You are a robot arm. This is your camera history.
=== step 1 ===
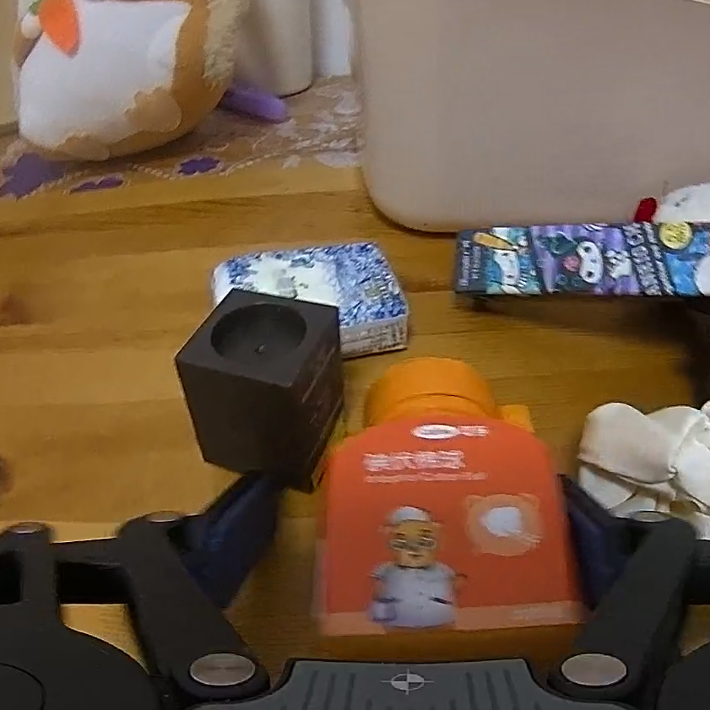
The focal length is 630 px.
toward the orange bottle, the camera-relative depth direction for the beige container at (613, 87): closer
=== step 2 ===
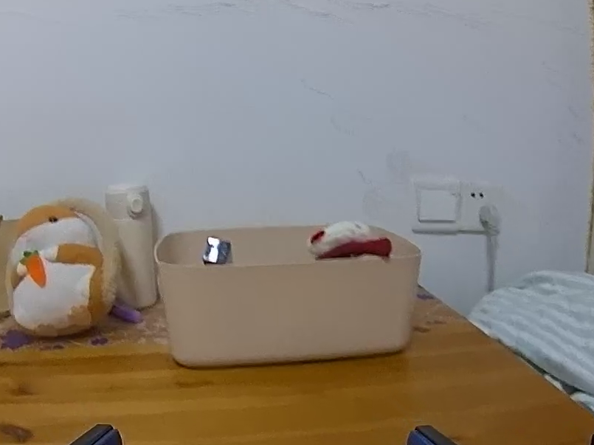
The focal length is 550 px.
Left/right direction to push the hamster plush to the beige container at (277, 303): right.
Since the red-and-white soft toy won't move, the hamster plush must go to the right in the image to meet it.
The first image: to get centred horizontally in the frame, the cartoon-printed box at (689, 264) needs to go left.
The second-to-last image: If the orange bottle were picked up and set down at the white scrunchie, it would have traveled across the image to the right.
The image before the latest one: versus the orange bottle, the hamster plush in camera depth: farther
